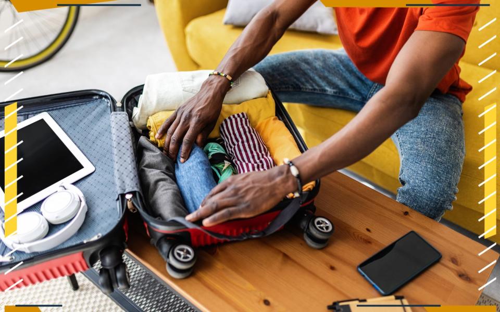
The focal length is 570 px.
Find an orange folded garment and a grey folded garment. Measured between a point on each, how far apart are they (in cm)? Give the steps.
Orange folded garment: pixel (280, 143), depth ≈ 119.9 cm
Grey folded garment: pixel (159, 181), depth ≈ 111.8 cm
Difference in the image plane ≈ 25.5 cm
Depth difference = 119.9 - 111.8 = 8.1 cm
Straight-line distance = sqrt(difference in the image plane^2 + depth difference^2) = sqrt(25.5^2 + 8.1^2) = 26.8 cm
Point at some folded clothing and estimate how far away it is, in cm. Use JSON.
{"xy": [187, 89], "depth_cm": 126.4}
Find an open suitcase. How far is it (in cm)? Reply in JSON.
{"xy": [241, 229], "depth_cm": 108.6}
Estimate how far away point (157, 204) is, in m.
1.082
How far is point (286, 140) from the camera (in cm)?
119.9
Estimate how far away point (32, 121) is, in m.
1.210
